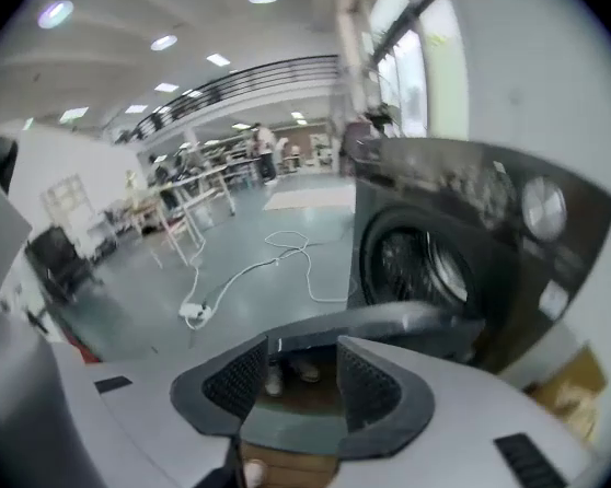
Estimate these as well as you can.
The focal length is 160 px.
<question>Calculate the distance from the spot at pixel (388, 231) to the spot at pixel (278, 228).
[1] 1.58 m [2] 1.10 m [3] 0.76 m [4] 0.53 m</question>
<answer>1</answer>
<question>which of the spot at pixel (237, 232) and the spot at pixel (219, 256) does the camera see from farther away
[1] the spot at pixel (219, 256) [2] the spot at pixel (237, 232)</question>
<answer>2</answer>
<question>How far from the camera would you say the spot at pixel (278, 228) is?
[1] 1.95 m [2] 3.73 m</question>
<answer>1</answer>
<question>Judging from the image, how far is the spot at pixel (219, 256) from the spot at pixel (258, 237)?
[1] 0.47 m [2] 1.31 m [3] 0.78 m [4] 0.28 m</question>
<answer>1</answer>
